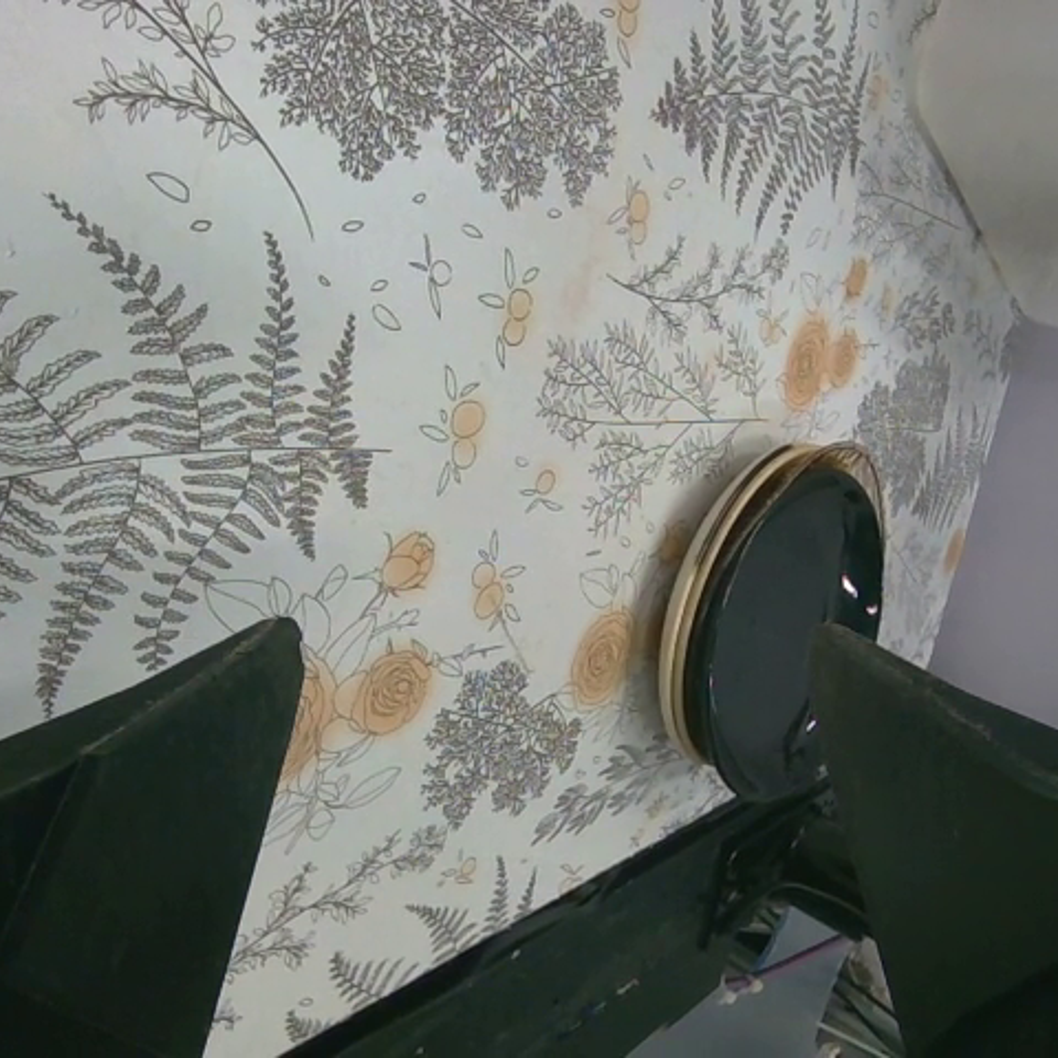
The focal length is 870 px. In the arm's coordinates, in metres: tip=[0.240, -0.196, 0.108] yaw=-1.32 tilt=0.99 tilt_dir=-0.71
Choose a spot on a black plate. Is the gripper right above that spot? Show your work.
Black plate: at (794, 571)
Going straight down, the gripper lands at: (251, 523)
Gap right in the picture ≈ 0.238 m
Gap up in the picture ≈ -0.085 m
Picture right, in the arm's axes = (cos(yaw), sin(yaw)) = (cos(-1.32), sin(-1.32)) = (0.248, -0.969)
Picture up, in the arm's axes = (-sin(yaw), cos(yaw)) = (0.969, 0.248)
Move = gap right * picture right + gap up * picture up = 0.238 * (0.248, -0.969) + (-0.085) * (0.969, 0.248) = (-0.023, -0.252) m
Goal = tip + move = (0.240, -0.196) + (-0.023, -0.252) = (0.217, -0.448) m
Length of the move = sqrt((-0.023)^2 + (-0.252)^2) = 0.253 m
Lined up (within 0.02 m)? 0.253 >= 0.02, so no
